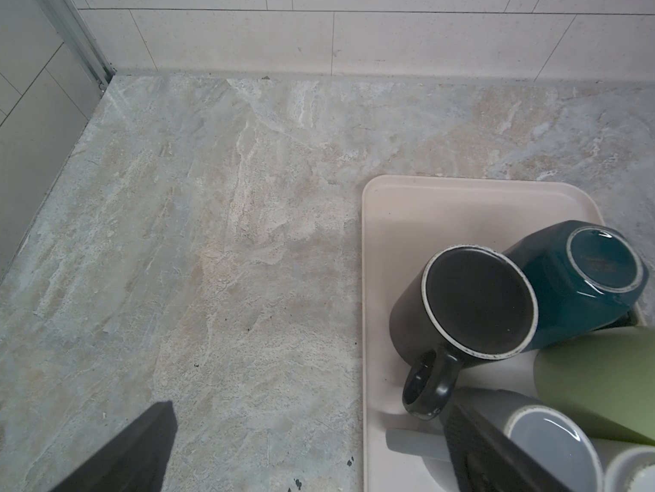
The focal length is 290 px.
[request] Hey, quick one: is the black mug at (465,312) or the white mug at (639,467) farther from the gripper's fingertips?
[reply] The white mug
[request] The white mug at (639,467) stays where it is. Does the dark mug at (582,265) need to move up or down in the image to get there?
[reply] Down
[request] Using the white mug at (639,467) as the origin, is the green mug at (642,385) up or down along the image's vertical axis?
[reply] Up
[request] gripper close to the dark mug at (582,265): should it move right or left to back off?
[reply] Left
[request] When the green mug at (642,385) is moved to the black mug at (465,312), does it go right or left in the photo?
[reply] Left
